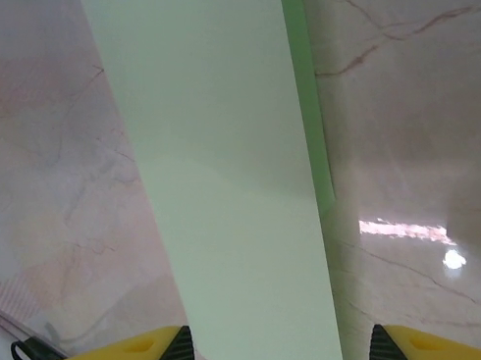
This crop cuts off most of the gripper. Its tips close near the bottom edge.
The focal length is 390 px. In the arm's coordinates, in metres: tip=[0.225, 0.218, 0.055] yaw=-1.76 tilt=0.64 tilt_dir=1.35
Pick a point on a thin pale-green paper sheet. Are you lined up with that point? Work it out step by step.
Thin pale-green paper sheet: at (191, 38)
Where the gripper would land if lowered vertically: (364, 256)
Gap right in the image ≈ -0.068 m
Gap up in the image ≈ 0.065 m
Image right, in the arm's axes = (cos(yaw), sin(yaw)) = (cos(-1.76), sin(-1.76)) = (-0.188, -0.982)
Image up, in the arm's axes = (-sin(yaw), cos(yaw)) = (0.982, -0.188)
Move = gap right × image right + gap up × image up = -0.068 × (-0.188, -0.982) + 0.065 × (0.982, -0.188) = (0.077, 0.055) m
Goal = tip + move = (0.225, 0.218) + (0.077, 0.055) = (0.302, 0.273) m
Distance to move = √(0.077² + 0.055²) = 0.095 m
Lined up (within 0.02 m)? 0.095 ≥ 0.02, so no
